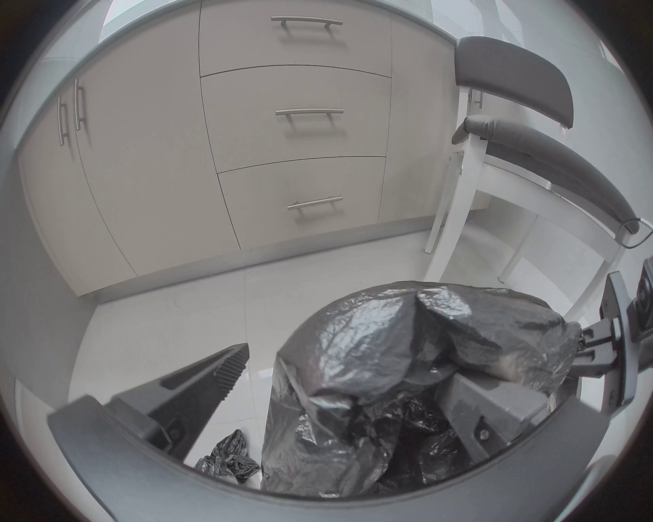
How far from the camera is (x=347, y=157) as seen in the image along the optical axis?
1.386 feet

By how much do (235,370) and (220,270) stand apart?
584 mm

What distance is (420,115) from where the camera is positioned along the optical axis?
388 millimetres

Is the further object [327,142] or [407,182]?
[407,182]

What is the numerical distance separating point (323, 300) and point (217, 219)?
14.14 inches

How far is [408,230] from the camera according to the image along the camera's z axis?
0.752 m

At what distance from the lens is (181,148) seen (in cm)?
27.3

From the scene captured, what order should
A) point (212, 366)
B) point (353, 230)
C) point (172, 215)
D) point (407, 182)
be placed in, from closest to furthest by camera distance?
point (212, 366) → point (172, 215) → point (407, 182) → point (353, 230)

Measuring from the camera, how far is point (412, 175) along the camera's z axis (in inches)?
20.24

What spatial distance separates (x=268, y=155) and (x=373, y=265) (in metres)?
0.459

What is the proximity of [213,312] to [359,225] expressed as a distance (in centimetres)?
52.9

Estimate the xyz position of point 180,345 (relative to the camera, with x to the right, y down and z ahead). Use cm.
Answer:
(-38.4, 22.4, 35.4)

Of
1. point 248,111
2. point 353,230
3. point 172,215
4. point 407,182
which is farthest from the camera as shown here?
point 353,230

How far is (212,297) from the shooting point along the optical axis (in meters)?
0.485

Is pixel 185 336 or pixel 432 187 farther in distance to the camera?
pixel 432 187

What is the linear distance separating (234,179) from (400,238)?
65.3 cm

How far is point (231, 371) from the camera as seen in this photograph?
0.240 ft

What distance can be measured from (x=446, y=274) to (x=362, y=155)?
0.488m

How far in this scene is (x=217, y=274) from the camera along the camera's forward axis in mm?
564

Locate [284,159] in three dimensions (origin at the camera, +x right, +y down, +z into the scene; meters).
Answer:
(-0.097, -0.242, 0.378)

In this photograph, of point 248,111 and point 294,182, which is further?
point 294,182

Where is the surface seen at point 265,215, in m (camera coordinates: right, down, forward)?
(-0.160, -0.122, 0.448)

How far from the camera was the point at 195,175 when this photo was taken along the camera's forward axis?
0.323 m
